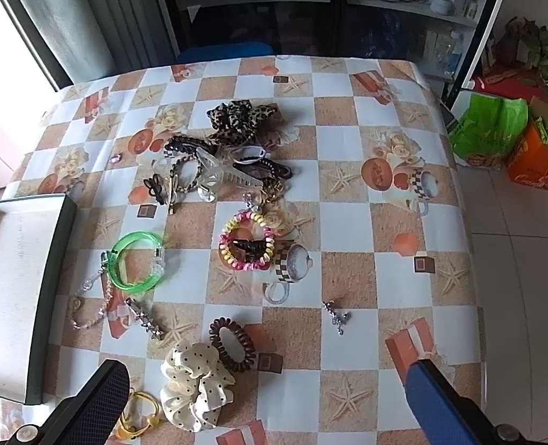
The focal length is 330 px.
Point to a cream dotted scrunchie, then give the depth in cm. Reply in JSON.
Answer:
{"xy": [195, 383], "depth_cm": 29.4}

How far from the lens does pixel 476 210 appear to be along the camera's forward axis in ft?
3.46

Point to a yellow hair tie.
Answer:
(139, 418)

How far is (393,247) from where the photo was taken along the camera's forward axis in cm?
36.9

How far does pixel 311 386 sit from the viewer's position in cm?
30.4

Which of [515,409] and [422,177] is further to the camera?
[515,409]

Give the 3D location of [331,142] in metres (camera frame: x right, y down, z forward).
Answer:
(0.081, -0.114, 0.451)

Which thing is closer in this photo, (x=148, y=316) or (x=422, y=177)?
(x=148, y=316)

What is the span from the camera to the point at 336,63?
0.55 metres

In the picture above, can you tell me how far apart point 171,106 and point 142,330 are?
362 mm

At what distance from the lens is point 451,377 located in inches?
11.31

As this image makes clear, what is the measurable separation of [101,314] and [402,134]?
0.47 metres

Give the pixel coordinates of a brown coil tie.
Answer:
(232,344)

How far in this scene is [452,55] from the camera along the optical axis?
0.89m

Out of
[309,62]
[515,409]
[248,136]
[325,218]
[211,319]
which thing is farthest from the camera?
[515,409]

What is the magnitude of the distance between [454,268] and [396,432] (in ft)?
0.65

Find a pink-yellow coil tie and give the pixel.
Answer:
(248, 242)

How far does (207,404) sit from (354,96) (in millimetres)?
474

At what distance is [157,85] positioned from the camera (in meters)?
0.55

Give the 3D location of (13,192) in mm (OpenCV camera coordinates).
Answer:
(-462, -74, 451)

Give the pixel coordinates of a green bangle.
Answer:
(139, 261)

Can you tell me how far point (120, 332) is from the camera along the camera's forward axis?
1.109 feet

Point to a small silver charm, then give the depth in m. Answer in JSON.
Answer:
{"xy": [336, 317], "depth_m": 0.337}
